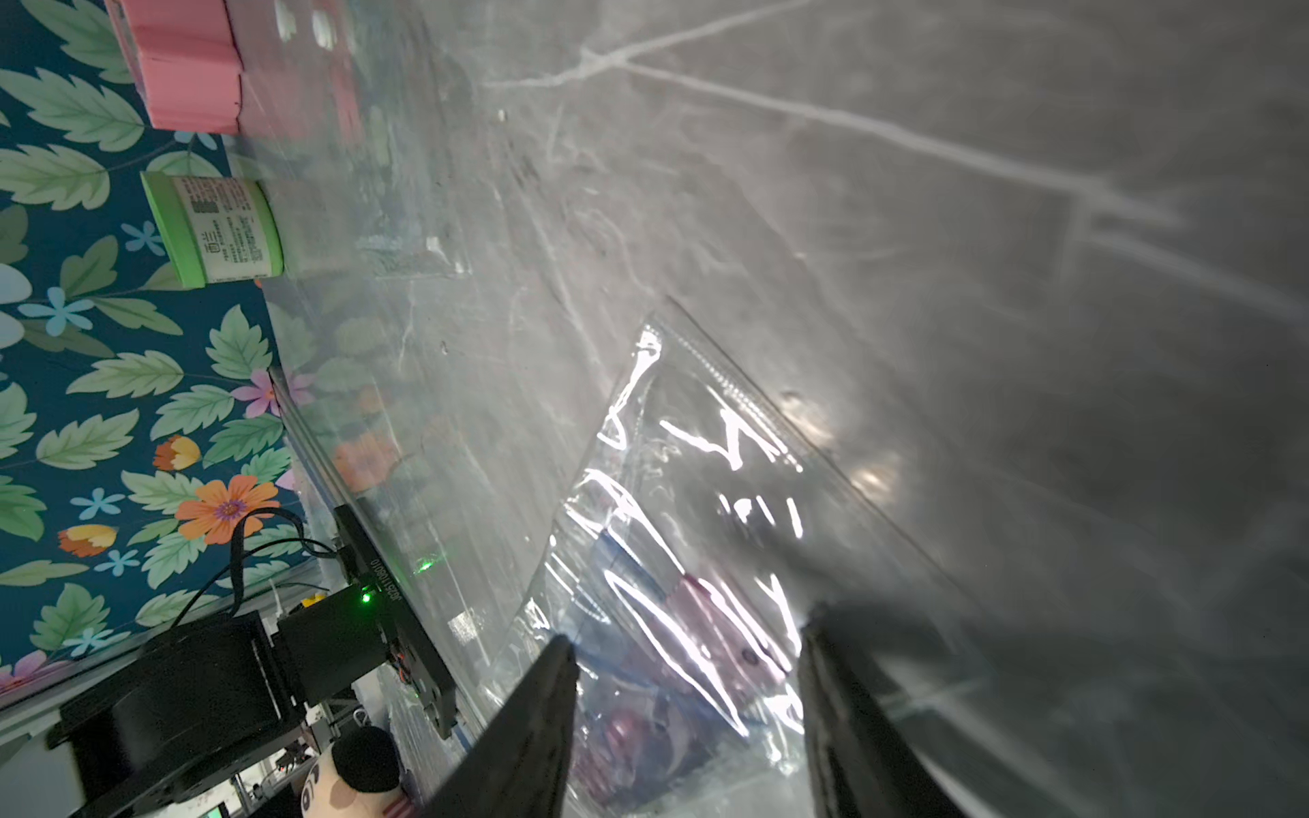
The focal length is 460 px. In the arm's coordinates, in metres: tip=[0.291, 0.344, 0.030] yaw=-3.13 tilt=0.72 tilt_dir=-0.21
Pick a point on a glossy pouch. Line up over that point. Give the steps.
Glossy pouch: at (709, 496)
Where the gripper would land: (733, 604)
Gap right in the image ≈ -0.008 m
Gap up in the image ≈ 0.025 m
Image right, in the arm's axes = (cos(yaw), sin(yaw)) = (cos(-3.13), sin(-3.13)) = (-1.000, -0.012)
Image up, in the arm's axes = (-sin(yaw), cos(yaw)) = (0.012, -1.000)
Move = gap right × image right + gap up × image up = -0.008 × (-1.000, -0.012) + 0.025 × (0.012, -1.000) = (0.008, -0.025) m
Goal = tip + move = (0.291, 0.344) + (0.008, -0.025) = (0.299, 0.319) m
Distance to move = √(0.008² + (-0.025)²) = 0.026 m
Lined up already (within 0.02 m)? 0.026 ≥ 0.02, so no
